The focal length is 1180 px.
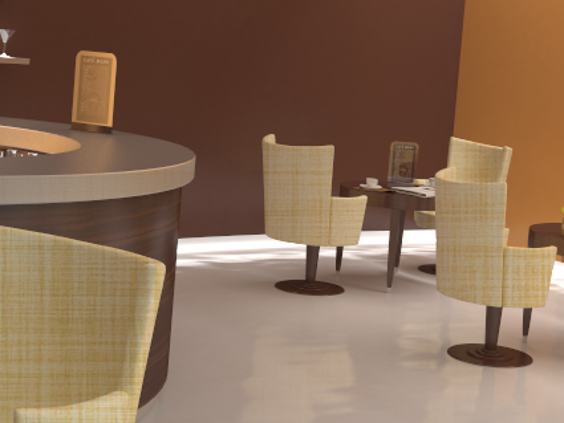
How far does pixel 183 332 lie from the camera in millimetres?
6648

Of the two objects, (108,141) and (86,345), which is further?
(108,141)

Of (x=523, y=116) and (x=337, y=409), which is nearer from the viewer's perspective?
(x=337, y=409)

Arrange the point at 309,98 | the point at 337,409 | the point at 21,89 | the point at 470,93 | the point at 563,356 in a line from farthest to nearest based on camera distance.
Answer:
the point at 470,93 > the point at 309,98 > the point at 21,89 > the point at 563,356 > the point at 337,409

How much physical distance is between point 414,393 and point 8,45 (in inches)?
145

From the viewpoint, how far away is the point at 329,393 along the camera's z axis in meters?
5.68

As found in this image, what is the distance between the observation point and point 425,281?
8.62 meters

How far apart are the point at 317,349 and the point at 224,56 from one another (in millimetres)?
3308

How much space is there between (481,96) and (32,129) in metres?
5.12

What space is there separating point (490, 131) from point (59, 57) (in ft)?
12.7

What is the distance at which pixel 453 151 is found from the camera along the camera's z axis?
30.6ft

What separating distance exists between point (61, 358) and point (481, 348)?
3.53m

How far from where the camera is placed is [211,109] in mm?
9083

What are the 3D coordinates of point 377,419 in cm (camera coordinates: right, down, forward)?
(43, 93, 532)

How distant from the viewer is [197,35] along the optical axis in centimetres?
888

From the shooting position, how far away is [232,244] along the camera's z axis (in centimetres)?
954

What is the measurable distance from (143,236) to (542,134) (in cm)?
545

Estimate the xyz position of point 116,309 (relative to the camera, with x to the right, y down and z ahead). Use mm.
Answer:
(-479, 282, 3493)

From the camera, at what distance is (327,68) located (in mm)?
9679

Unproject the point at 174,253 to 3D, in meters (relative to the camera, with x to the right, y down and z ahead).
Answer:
(-0.47, 0.18, 5.26)

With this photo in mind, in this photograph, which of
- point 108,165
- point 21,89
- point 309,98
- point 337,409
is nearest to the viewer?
point 108,165

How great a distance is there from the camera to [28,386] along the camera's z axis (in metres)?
3.63

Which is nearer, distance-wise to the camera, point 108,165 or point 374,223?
point 108,165
